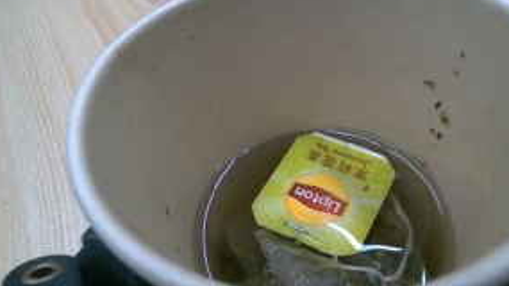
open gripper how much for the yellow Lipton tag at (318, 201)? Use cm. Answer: 2.2 cm
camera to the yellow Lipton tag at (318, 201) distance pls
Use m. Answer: 0.079 m
